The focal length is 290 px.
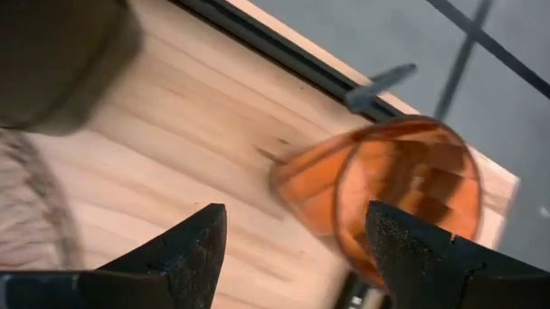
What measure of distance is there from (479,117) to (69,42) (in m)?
1.761

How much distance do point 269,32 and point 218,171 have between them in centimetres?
13.8

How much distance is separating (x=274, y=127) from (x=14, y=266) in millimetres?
240

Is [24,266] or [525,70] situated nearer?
[24,266]

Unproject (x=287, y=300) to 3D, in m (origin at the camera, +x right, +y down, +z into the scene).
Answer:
(0.012, 0.146, 0.288)

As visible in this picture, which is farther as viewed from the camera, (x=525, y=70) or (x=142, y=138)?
(x=525, y=70)

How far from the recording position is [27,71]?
169 mm

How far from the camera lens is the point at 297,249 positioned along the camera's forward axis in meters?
0.294

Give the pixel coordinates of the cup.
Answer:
[411, 193]

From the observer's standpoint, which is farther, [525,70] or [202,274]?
[525,70]

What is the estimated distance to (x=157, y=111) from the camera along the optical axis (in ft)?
0.856

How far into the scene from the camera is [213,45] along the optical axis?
0.277m

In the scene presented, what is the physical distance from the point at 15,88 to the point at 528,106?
6.925 ft

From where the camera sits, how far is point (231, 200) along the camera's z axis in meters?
0.277

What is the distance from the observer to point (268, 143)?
0.289 m

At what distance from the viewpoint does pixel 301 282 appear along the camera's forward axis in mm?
293

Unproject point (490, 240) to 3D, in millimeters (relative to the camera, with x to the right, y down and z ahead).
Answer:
(267, 107, 359)

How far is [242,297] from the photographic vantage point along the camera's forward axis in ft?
0.905
